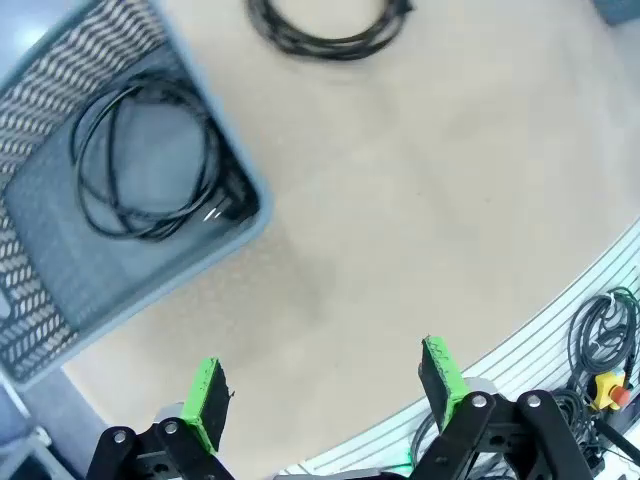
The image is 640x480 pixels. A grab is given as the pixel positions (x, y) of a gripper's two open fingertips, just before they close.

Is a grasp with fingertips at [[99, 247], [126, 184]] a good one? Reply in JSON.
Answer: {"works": true}

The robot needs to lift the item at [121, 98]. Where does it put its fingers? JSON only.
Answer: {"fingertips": [[129, 248], [134, 197]]}

